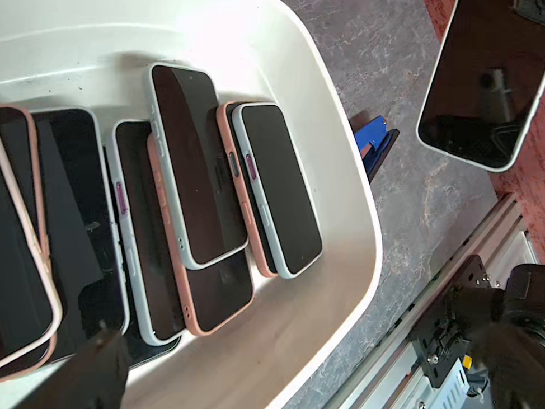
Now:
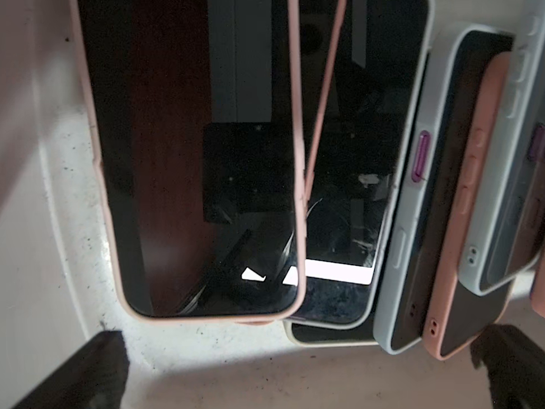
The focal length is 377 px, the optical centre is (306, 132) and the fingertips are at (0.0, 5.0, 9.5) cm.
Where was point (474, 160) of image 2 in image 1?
[161, 189]
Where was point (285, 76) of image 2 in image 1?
[0, 176]
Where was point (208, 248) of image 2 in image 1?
out of view
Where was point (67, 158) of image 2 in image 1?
out of view
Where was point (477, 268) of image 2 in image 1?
[187, 249]
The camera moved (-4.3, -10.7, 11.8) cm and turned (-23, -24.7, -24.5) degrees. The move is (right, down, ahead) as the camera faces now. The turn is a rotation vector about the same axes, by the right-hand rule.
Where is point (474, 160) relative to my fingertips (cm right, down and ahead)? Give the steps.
Match in image 1: (161, 189)
Lens distortion: small
With the camera's turn undone = (161, 189) rotated by (23, 24.7, 24.5) degrees = (348, 9)
Disparity in y = 9 - 160 = -151 px
Pixels from centre = 9 - 132 = -123 px
Depth = (focal length · move down - pixels from centre · move ahead) / disparity = (377 · (-10.7) - (-123) · 11.8) / (-151) = (-4033.9 - (-1451.4)) / (-151) = -2582.5 / (-151) = 17.1 cm
Right of the camera = (x - centre x) · depth / focal length = (474 - 306) · 17.1 / 377 = 7.6 cm
Down from the camera = (y - centre y) · depth / focal length = (160 - 132) · 17.1 / 377 = 1.3 cm
From the fingertips = (right, down, depth) - fingertips = (7.6, 1.3, 17.1) - (0.0, 5.0, 9.5) = (7.6, -3.7, 7.6) cm
If I closed now, would that point be between the fingertips? no
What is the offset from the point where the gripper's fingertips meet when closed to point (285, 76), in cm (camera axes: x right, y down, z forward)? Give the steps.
Match in image 1: (0, 176)
Lens distortion: small
With the camera's turn undone = (0, 176) rotated by (23, 24.7, 24.5) degrees = (231, -55)
Disparity in y = -55 - 76 = -131 px
Pixels from centre = -55 - 132 = -187 px
Depth = (focal length · move down - pixels from centre · move ahead) / disparity = (377 · (-10.7) - (-187) · 11.8) / (-131) = (-4033.9 - (-2206.6)) / (-131) = -1827.3 / (-131) = 13.9 cm
Right of the camera ≈ -0.8 cm
Down from the camera ≈ -1.9 cm
From the fingertips = (right, down, depth) - fingertips = (-0.8, -1.9, 13.9) - (0.0, 5.0, 9.5) = (-0.8, -6.9, 4.4) cm
If I closed now, would that point be between the fingertips? no
